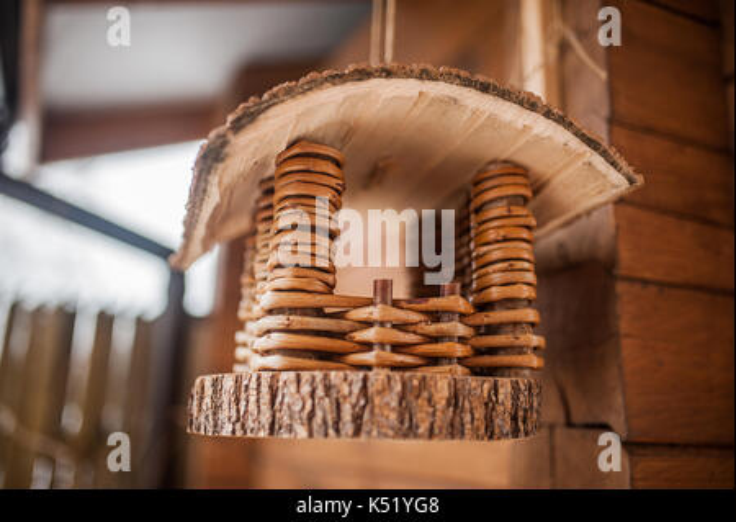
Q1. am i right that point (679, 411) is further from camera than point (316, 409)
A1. Yes.

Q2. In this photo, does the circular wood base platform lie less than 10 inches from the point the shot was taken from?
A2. No.

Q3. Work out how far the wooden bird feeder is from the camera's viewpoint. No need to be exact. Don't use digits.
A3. Nineteen inches.

